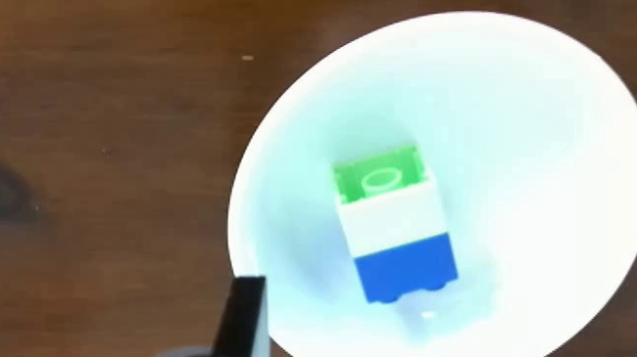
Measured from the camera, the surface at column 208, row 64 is 0.232 meters away.
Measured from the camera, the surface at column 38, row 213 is 0.250 meters away.
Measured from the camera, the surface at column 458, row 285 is 0.261 meters away.
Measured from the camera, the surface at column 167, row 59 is 0.230 meters away.
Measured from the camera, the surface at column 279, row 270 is 0.235 meters away.
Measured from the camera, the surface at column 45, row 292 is 0.265 meters away.
